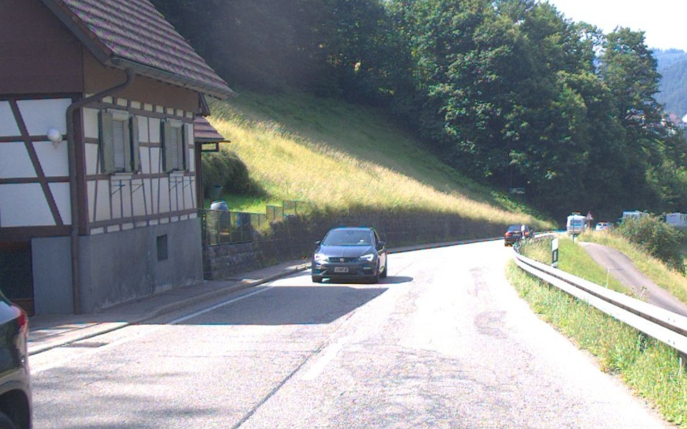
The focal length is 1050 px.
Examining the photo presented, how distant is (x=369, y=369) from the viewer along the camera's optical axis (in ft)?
37.0

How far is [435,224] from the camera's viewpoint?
75.4 m

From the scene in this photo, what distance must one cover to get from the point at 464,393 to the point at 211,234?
60.8 feet

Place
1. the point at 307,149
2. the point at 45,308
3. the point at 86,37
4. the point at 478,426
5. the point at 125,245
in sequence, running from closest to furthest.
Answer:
the point at 45,308, the point at 478,426, the point at 86,37, the point at 125,245, the point at 307,149

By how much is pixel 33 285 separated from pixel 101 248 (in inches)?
511

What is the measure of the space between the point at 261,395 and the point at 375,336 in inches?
208

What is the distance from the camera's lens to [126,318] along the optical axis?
1738cm

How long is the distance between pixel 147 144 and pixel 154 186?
0.91 meters

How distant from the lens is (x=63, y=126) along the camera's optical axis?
17783 mm

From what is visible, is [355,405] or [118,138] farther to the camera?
[118,138]

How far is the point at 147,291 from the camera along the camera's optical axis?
20.9 metres

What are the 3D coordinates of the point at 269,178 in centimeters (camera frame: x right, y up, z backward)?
(-346, 162, -4999)

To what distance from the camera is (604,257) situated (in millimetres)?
73497

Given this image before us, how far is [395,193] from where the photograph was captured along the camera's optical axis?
66.9 m

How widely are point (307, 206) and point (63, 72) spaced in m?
29.4

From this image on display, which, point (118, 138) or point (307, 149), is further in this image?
point (307, 149)

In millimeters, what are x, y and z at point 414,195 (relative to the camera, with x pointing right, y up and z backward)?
(4704, 1245, -69866)

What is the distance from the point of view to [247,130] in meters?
65.3

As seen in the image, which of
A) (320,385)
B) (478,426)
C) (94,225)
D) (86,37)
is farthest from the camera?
(94,225)

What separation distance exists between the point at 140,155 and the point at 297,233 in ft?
78.8

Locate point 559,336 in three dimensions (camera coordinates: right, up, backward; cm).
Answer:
(312, -168, -1492)

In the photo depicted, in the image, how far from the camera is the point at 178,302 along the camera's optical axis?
19711 millimetres

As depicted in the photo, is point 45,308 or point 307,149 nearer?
point 45,308
